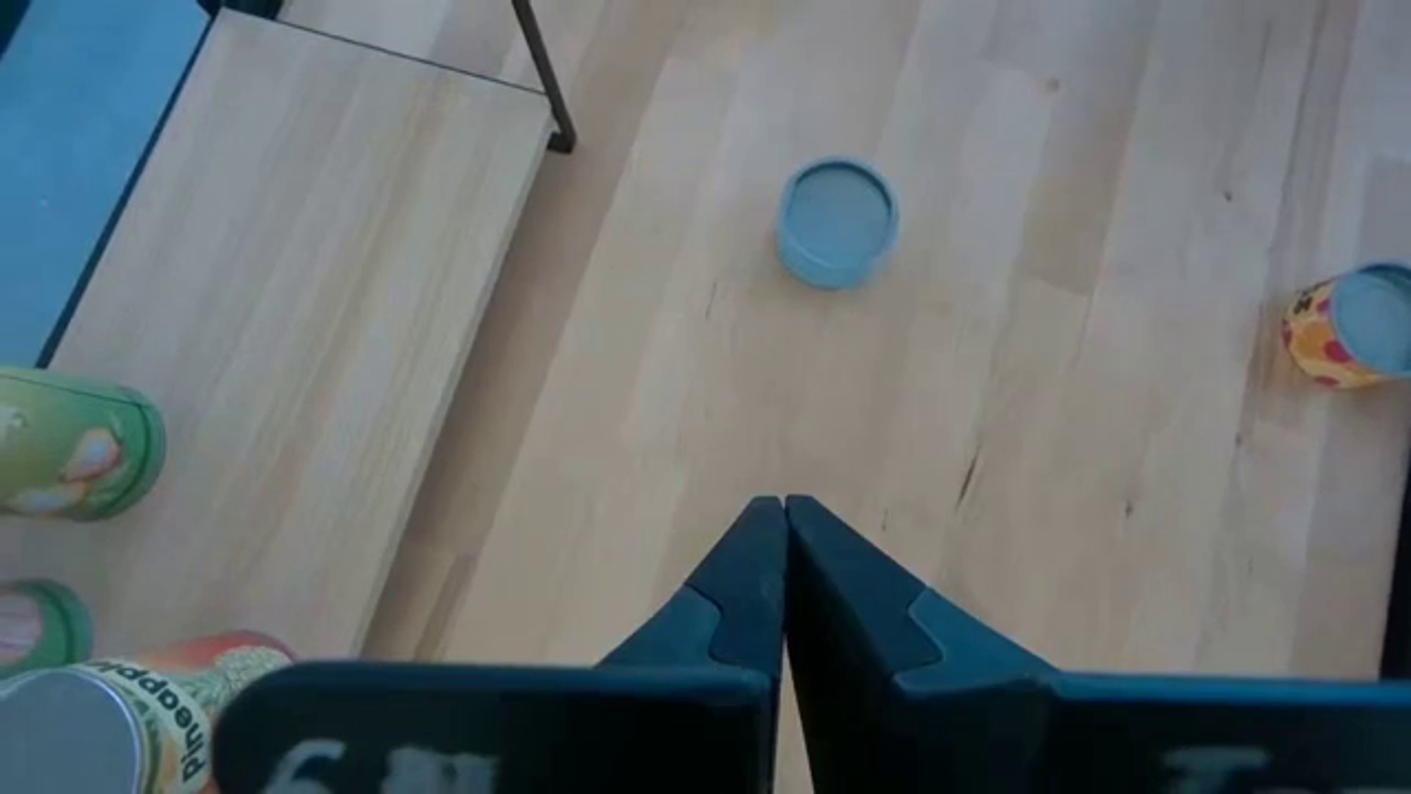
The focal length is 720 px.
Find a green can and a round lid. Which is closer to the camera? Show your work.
Green can: pixel (80, 426), depth ~ 30.4 cm
Round lid: pixel (1374, 290), depth ~ 38.1 cm
Depths: 30.4 < 38.1
Closer: green can
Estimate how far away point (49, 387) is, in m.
0.297
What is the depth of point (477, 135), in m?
0.380
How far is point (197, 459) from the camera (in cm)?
34.7
